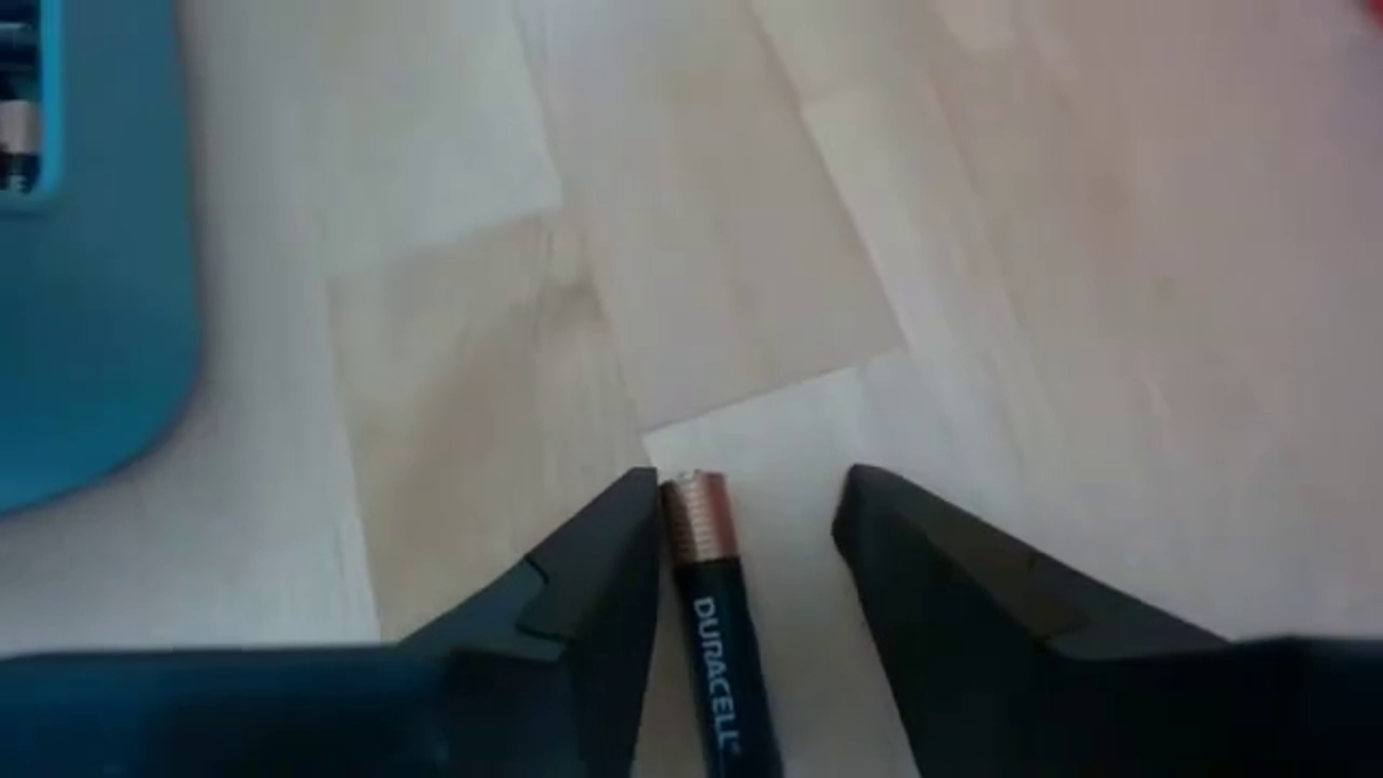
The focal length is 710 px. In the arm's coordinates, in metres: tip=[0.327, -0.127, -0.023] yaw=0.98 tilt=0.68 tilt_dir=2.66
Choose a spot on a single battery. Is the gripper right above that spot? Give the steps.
Single battery: pixel (707, 616)
Where the gripper would land: (758, 508)
Offset right in the picture ≈ -0.007 m
Offset up in the picture ≈ -0.017 m
Picture right, in the arm's axes = (cos(yaw), sin(yaw)) = (cos(0.98), sin(0.98)) = (0.557, 0.830)
Picture up, in the arm's axes = (-sin(yaw), cos(yaw)) = (-0.830, 0.557)
Move = offset right * picture right + offset up * picture up = -0.007 * (0.557, 0.830) + (-0.017) * (-0.830, 0.557) = (0.010, -0.015) m
Target = tip + move = (0.327, -0.127) + (0.010, -0.015) = (0.337, -0.142) m
Distance to move = sqrt(0.010^2 + (-0.015)^2) = 0.018 m
Lined up (within 0.02 m)? 0.018 < 0.02, so yes
